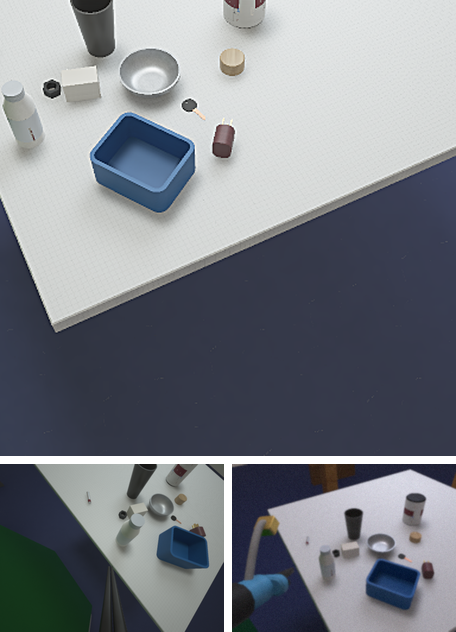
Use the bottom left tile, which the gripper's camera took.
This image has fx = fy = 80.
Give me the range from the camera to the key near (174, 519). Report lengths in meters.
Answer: 0.334
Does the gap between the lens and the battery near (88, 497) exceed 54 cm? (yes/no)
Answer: No.
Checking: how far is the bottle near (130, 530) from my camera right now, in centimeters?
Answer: 17.6
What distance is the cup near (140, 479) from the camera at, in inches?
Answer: 9.9
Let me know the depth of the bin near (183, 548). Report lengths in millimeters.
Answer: 299
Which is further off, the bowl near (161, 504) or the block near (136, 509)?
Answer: bowl
